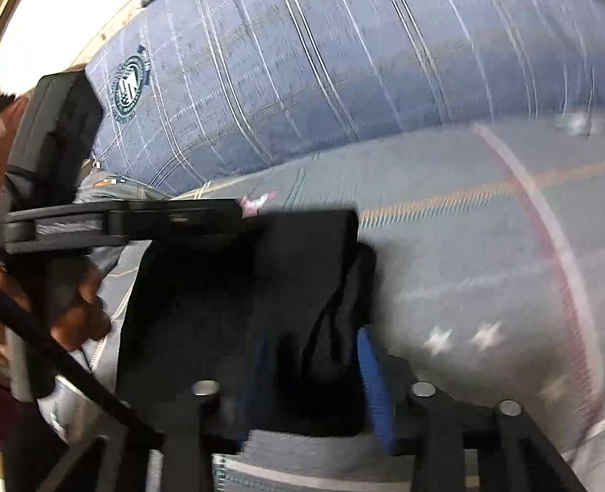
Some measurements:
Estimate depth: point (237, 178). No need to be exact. 52 centimetres.
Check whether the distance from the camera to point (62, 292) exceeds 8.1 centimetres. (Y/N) Y.
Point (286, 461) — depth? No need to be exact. The camera is 15 centimetres from point (286, 461).
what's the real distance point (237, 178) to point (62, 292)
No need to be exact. I'd say 42 centimetres.
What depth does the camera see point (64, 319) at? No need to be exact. Approximately 14 centimetres.
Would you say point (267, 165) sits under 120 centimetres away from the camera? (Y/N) Y.
